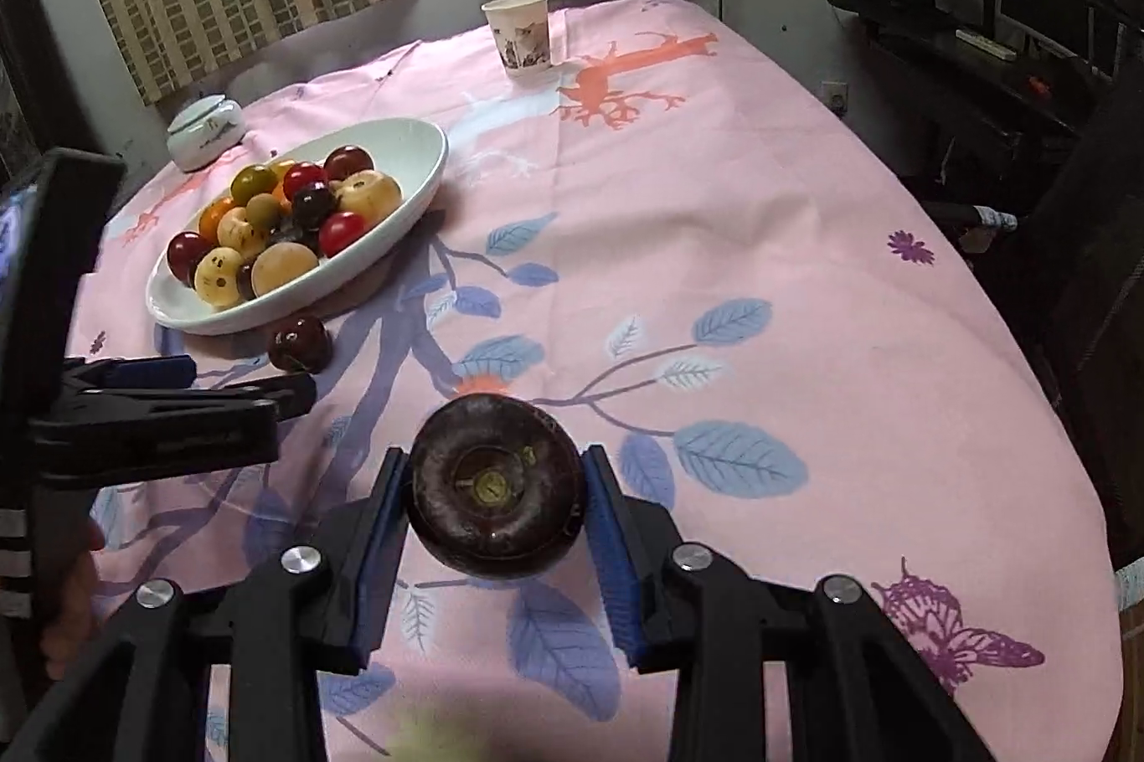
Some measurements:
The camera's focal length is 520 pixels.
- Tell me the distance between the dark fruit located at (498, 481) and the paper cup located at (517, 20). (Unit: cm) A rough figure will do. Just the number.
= 50
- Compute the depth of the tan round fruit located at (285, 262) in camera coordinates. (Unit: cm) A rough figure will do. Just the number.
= 27
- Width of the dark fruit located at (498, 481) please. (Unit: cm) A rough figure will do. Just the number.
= 4
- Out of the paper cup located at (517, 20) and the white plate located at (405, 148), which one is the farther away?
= paper cup
